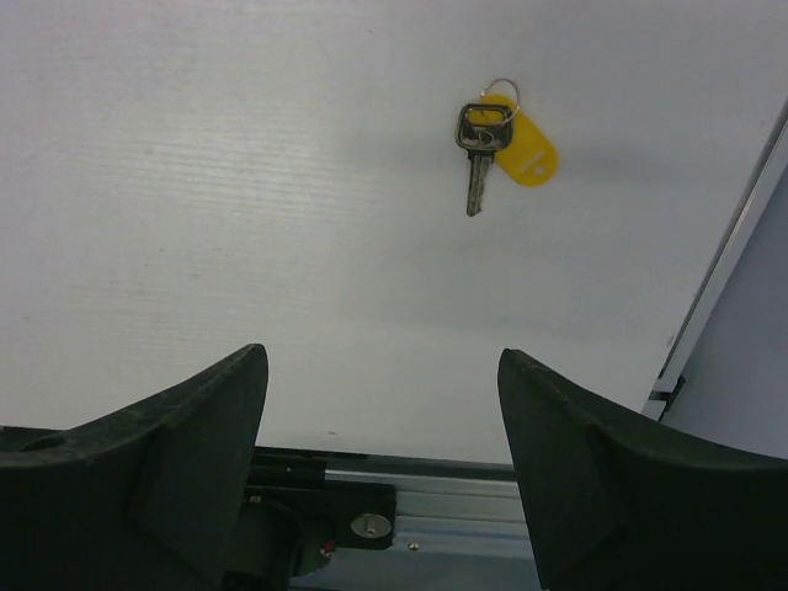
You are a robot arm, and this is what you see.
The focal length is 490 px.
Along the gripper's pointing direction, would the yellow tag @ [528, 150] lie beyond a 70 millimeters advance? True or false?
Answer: true
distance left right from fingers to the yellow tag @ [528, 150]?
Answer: right 65 millimeters
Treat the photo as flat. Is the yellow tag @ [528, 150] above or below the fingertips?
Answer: above
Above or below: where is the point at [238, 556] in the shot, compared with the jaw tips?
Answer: below
